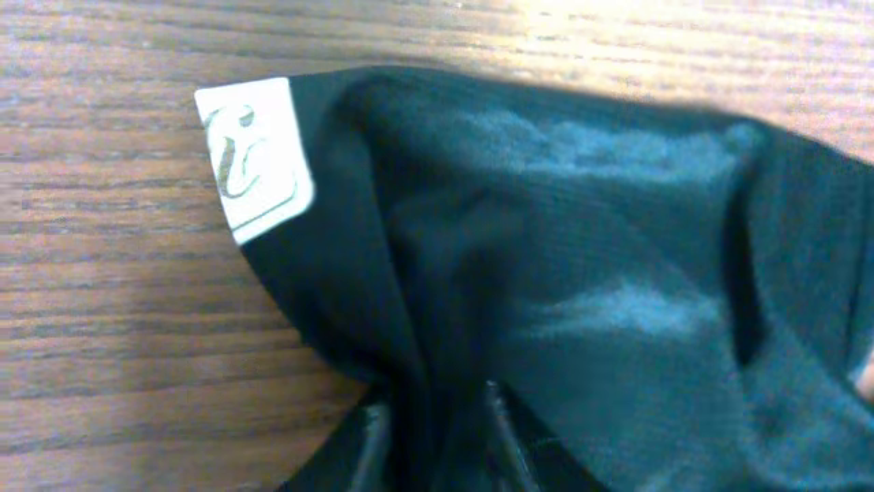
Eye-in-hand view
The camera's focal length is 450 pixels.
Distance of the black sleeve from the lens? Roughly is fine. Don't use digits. eleven centimetres
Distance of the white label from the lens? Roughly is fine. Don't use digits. ten centimetres
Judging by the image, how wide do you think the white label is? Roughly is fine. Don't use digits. two centimetres
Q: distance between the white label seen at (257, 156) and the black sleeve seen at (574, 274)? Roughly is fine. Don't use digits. eight centimetres
